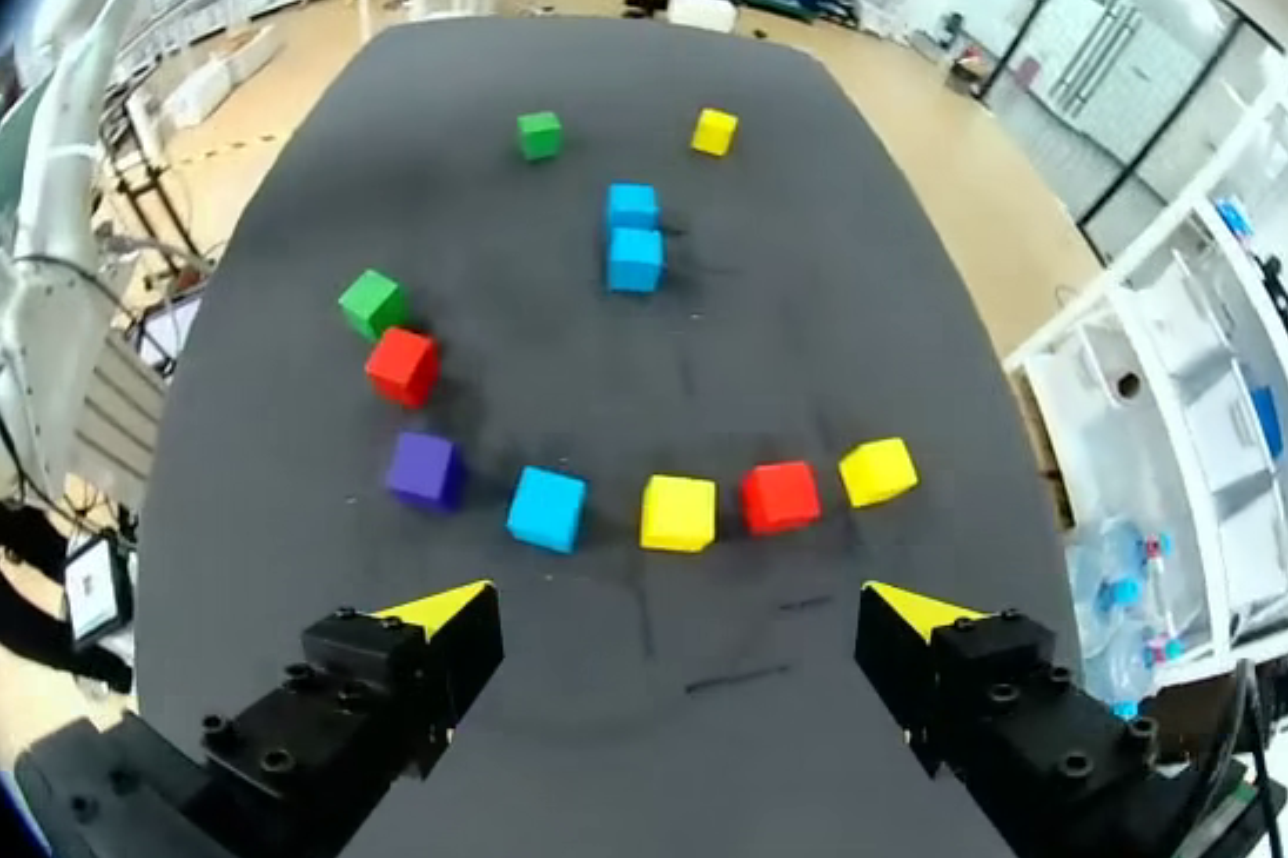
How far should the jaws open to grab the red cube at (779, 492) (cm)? 4 centimeters
